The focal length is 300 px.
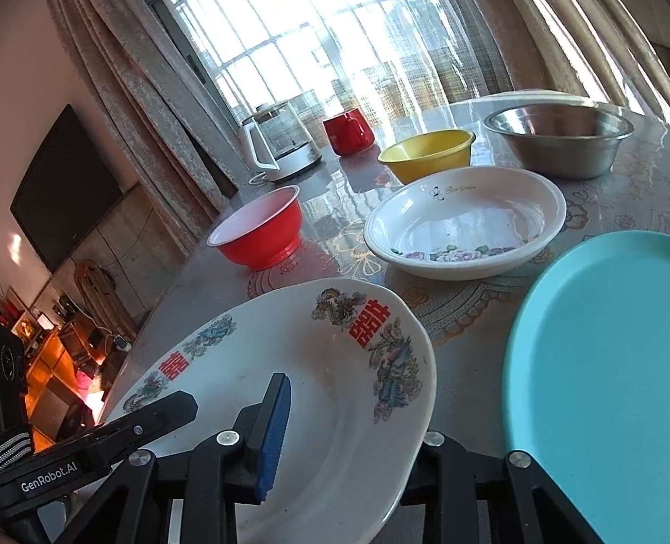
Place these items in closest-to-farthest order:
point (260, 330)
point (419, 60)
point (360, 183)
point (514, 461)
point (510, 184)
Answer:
point (514, 461), point (260, 330), point (510, 184), point (360, 183), point (419, 60)

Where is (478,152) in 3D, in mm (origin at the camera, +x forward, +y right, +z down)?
(342, 190, -163)

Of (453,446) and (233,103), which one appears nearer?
(453,446)

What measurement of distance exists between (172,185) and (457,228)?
1.15m

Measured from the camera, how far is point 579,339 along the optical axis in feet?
0.34

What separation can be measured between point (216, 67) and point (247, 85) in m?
0.20

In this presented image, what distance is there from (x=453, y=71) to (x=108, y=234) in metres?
1.78

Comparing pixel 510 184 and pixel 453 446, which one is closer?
pixel 453 446

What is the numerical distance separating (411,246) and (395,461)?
0.17 metres

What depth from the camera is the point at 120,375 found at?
0.28m

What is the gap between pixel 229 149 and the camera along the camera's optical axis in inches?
38.08

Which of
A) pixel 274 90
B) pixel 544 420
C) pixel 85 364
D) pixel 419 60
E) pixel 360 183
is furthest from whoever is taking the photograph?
pixel 85 364

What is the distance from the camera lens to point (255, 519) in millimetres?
87

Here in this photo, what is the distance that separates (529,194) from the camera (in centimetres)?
19.1

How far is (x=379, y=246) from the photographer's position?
0.20m

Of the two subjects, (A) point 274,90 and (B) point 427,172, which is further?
(A) point 274,90

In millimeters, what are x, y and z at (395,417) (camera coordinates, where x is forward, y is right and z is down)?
(82, 19, 44)

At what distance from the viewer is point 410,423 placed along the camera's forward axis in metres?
0.07

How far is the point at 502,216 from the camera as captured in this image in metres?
0.21

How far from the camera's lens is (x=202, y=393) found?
16.0 centimetres

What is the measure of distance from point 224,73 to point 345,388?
1509 mm

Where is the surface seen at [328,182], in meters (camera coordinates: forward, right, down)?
(0.474, -0.010, -0.146)

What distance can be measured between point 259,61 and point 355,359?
1458 millimetres
